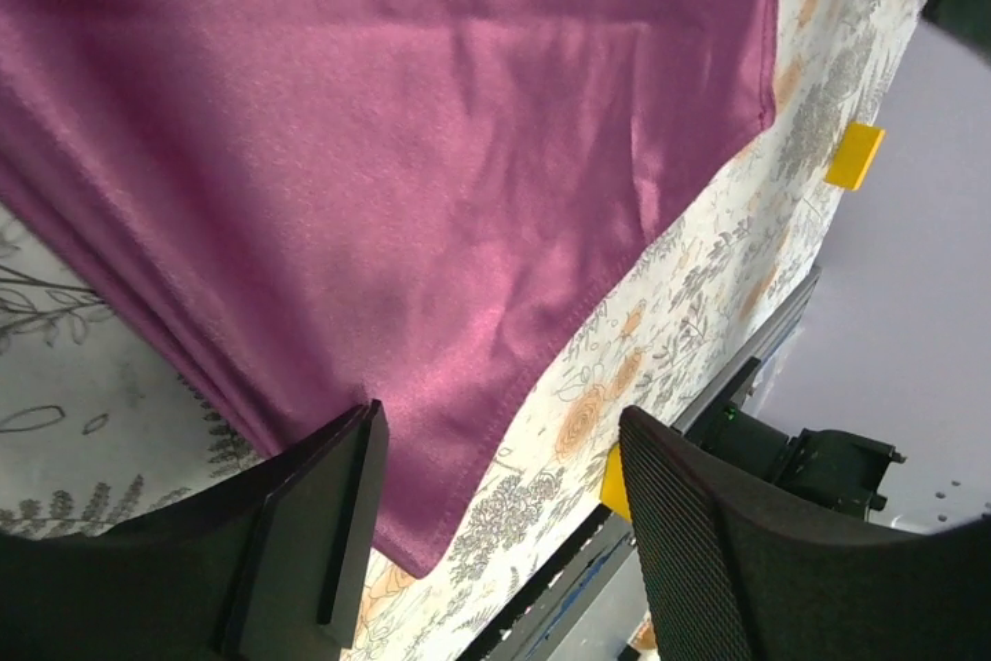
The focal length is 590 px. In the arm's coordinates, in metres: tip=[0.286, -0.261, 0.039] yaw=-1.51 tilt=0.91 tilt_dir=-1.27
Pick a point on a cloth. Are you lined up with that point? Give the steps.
Cloth: at (351, 186)
Going straight down, the gripper lands at: (428, 369)
Error right in the image: about -0.014 m
Error up in the image: about 0.057 m
Image right, in the arm's axes = (cos(yaw), sin(yaw)) = (cos(-1.51), sin(-1.51)) = (0.061, -0.998)
Image up, in the arm's axes = (-sin(yaw), cos(yaw)) = (0.998, 0.061)
Move = error right * image right + error up * image up = -0.014 * (0.061, -0.998) + 0.057 * (0.998, 0.061) = (0.056, 0.017) m
Target = tip + move = (0.286, -0.261) + (0.056, 0.017) = (0.342, -0.244) m
Distance to move = sqrt(0.056^2 + 0.017^2) = 0.059 m
Lined up (within 0.02 m)? 0.059 >= 0.02, so no
